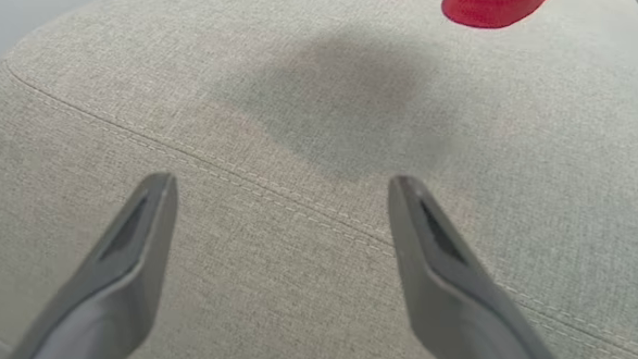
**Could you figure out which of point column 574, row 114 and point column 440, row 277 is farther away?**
Point column 574, row 114.

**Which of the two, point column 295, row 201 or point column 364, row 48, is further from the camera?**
Point column 364, row 48.

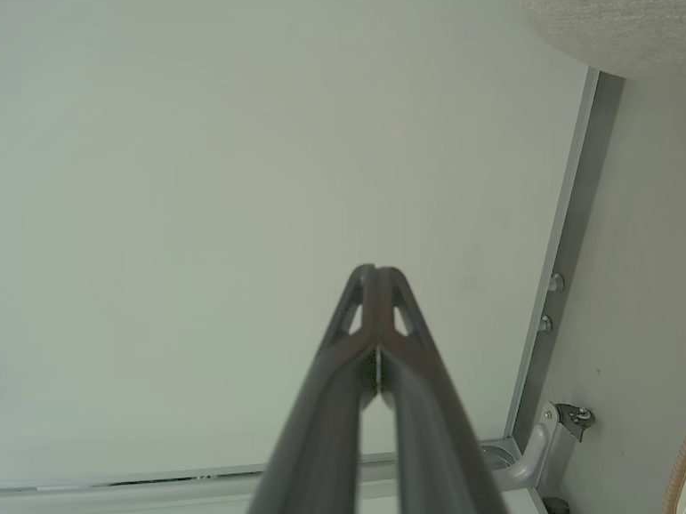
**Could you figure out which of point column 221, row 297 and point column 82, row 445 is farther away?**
Point column 82, row 445.

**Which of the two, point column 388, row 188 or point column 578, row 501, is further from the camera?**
Point column 578, row 501.

